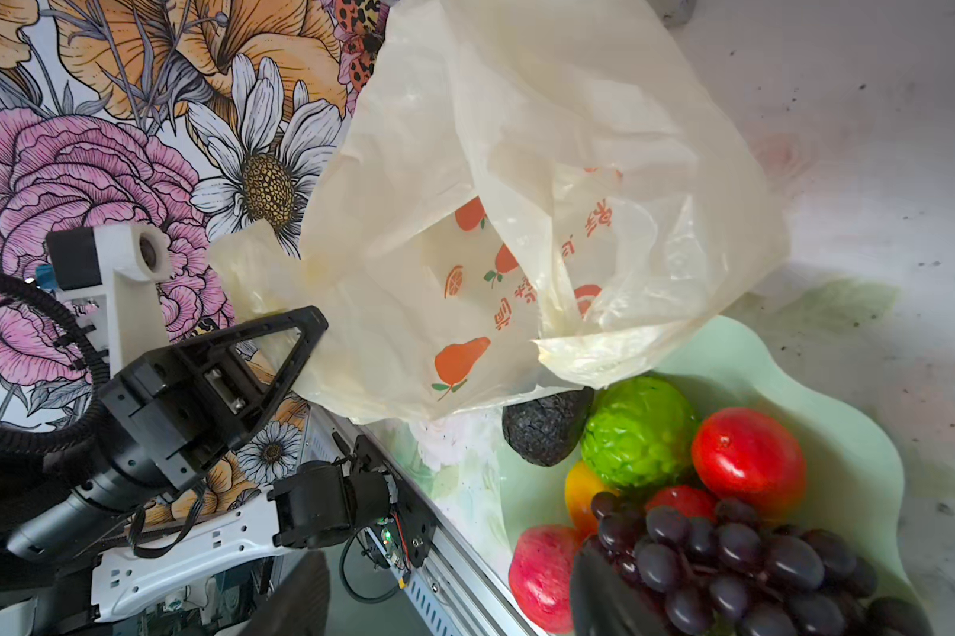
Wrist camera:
How far in the gripper's pointing direction does the dish @ [863, 437] lie beyond the fingertips?
~7.8 cm.
Which way is the dish @ [863, 437], left or right of the gripper jaws?
Right.
